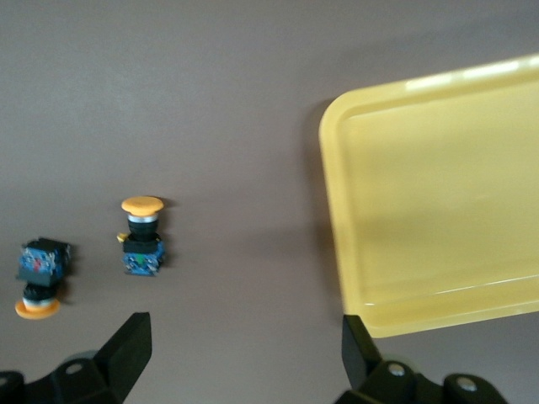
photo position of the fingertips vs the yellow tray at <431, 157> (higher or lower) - Lower.
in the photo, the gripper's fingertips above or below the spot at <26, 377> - Above.
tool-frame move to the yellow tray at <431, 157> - 17.9 cm right, 8.6 cm up, 18.4 cm forward.
